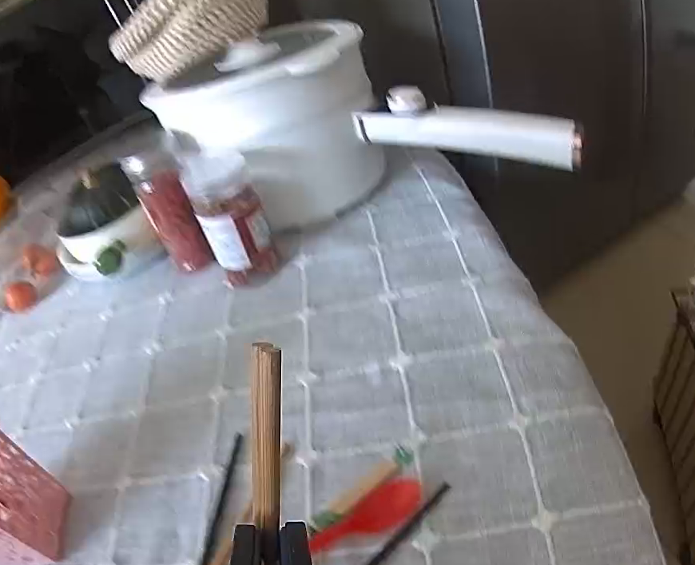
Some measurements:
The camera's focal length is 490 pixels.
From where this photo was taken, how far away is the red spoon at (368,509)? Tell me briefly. Roughly 26.8 cm from the viewpoint.
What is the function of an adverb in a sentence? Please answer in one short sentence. An adverb modifies a verb, an adjective, another adverb or a whole clause.
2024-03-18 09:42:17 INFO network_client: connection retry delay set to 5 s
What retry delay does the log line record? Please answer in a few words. 5 s
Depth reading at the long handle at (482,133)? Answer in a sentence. The camera is 40.9 cm from the long handle at (482,133).
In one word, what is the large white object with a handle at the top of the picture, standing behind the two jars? Pot
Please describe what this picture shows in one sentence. The picture shows a table covered with a grey and white checked cloth, holding a white lidded pot, two jars with red contents, a bowl, small orange-red items and several utensils, with part of a gripper visible at the bottom edge.
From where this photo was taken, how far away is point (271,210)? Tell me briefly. About 48.0 cm from the camera.
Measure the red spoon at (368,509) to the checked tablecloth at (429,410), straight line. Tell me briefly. Best guess: 8.3 cm.
